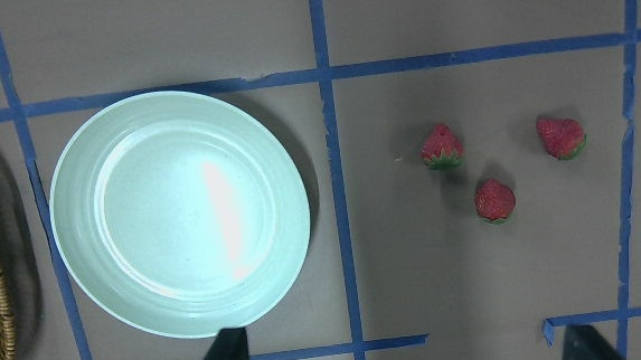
Tell me the width of the pale green plate at (180, 215) in the real world. Measure in mm. A rough figure will do.
197 mm wide.
What distance separates the strawberry at (563, 136) from the camera (mm)? A rough figure will do.
I'd estimate 396 mm.
Depth of the pale green plate at (180, 215) from the viewer (mm)? A rough figure will do.
Maybe 421 mm.
